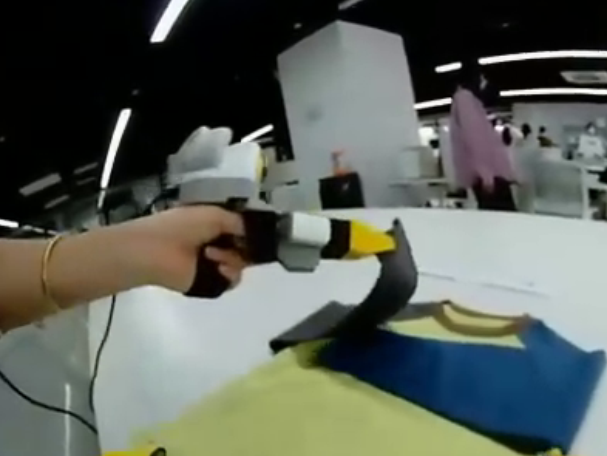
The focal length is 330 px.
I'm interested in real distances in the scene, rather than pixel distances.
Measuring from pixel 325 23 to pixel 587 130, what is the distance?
4.316 meters

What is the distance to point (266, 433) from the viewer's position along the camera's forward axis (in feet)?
0.851

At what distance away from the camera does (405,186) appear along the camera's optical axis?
9.532 ft

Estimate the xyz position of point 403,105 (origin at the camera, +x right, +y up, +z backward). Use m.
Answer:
(1.040, 1.396, -3.342)

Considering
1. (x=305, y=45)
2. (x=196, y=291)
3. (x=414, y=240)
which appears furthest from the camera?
(x=305, y=45)

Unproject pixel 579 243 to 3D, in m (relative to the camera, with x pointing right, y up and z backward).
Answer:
(0.583, 0.005, -0.521)

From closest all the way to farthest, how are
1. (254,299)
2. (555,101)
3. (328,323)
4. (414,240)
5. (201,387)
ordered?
(201,387) → (328,323) → (254,299) → (414,240) → (555,101)

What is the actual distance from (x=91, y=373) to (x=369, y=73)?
333.9 cm

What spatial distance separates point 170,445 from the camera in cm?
26.1

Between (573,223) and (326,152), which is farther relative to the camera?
(326,152)

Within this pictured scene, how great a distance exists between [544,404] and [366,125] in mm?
3132

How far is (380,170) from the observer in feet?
10.341

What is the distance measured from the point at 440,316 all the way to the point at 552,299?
17.4cm

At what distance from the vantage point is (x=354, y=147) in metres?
3.025

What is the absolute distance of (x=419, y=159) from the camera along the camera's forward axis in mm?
2651

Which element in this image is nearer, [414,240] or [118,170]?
[414,240]

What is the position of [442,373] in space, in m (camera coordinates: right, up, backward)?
(0.135, -0.138, -0.275)

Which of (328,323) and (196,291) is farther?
(328,323)

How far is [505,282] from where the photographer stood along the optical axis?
44.6cm

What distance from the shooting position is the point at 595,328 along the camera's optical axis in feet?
0.864

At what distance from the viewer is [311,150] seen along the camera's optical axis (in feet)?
11.585

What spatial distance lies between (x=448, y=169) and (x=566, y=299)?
7.455 ft

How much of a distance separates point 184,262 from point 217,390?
0.215m
